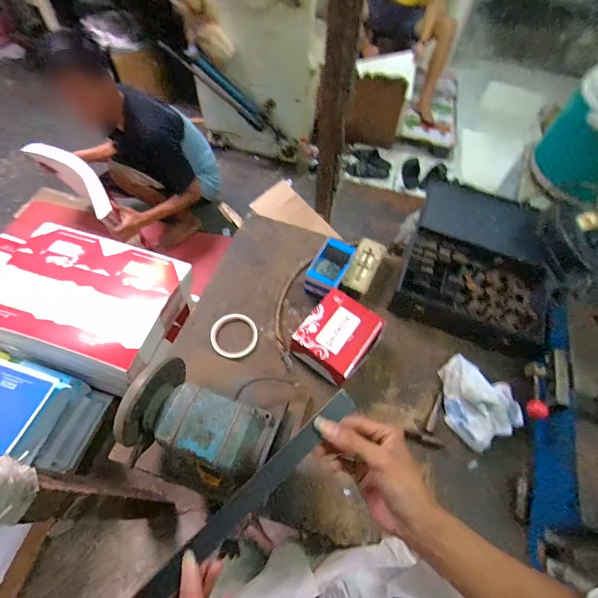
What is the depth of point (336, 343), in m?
0.644
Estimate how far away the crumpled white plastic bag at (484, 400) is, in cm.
63.7
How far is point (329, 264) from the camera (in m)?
0.733
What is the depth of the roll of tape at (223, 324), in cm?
69.7
